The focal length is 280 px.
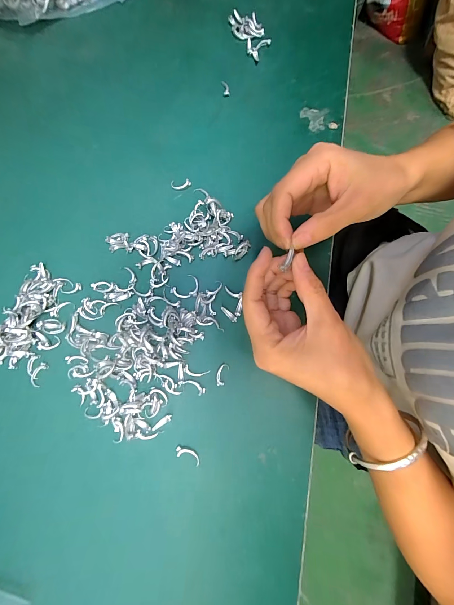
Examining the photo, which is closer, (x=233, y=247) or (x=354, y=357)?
(x=354, y=357)

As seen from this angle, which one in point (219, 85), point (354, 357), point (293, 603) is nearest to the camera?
point (354, 357)

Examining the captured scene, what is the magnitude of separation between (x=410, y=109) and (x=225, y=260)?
1.438m

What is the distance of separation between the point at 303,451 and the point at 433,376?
0.467ft

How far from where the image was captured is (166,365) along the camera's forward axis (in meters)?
0.278

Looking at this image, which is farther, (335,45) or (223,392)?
(335,45)

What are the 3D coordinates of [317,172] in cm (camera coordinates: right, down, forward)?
(6.2, -9.0, 18.5)

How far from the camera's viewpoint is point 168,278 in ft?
0.960

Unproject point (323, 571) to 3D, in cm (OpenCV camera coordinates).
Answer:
(31.3, 86.5, 96.1)

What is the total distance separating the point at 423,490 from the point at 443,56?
158.7 centimetres

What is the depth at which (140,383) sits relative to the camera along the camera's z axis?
27.8 centimetres

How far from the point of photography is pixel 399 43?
1217 mm

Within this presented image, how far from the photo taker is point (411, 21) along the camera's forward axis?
113.3 cm

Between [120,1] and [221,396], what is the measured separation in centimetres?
50.0

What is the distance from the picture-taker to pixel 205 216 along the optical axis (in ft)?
0.981

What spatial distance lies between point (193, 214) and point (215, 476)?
0.262 m

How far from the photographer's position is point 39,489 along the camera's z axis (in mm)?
269

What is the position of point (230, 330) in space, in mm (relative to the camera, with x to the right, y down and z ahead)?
(3, 26, 285)

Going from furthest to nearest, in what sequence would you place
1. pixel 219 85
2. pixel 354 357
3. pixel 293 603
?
pixel 219 85 > pixel 293 603 > pixel 354 357

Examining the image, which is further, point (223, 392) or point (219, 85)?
point (219, 85)

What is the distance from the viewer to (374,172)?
7.51 inches

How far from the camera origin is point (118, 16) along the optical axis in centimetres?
33.8

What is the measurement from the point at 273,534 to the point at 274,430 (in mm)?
90
